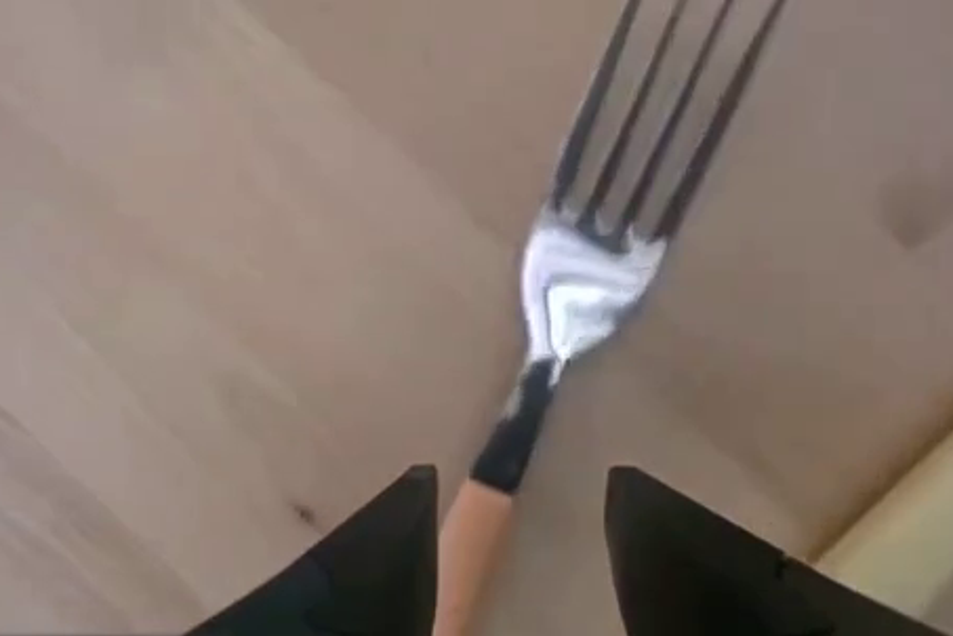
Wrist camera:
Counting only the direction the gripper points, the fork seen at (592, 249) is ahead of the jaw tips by 2 cm.
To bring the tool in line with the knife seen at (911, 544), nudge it right.
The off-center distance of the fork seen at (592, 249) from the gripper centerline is 1 cm right.
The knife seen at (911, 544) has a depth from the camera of 11 cm.
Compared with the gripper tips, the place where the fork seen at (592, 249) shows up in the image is higher.
